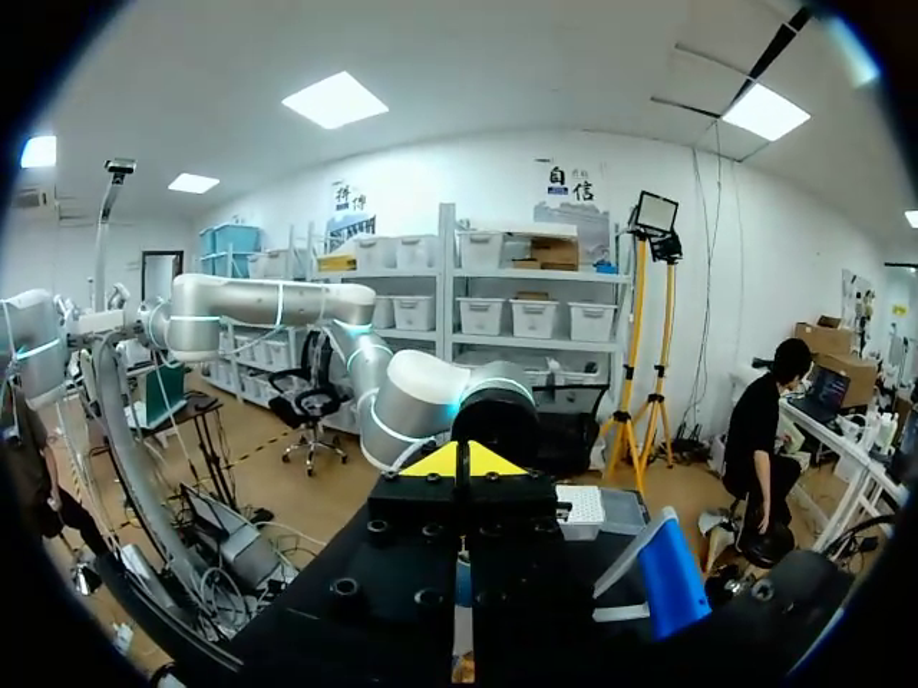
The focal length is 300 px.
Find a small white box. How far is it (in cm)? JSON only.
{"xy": [534, 316], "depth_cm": 177.8}
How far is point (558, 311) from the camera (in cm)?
200.9
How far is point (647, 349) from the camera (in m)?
2.019
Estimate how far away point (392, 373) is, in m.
0.375
